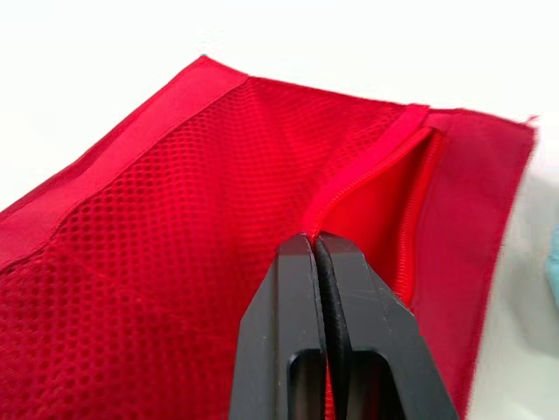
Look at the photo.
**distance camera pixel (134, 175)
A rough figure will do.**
13 centimetres.

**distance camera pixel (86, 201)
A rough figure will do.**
12 centimetres.

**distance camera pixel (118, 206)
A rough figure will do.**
12 centimetres.

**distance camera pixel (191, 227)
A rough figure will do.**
12 centimetres.

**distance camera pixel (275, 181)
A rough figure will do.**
14 centimetres.

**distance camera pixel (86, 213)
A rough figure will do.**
12 centimetres.

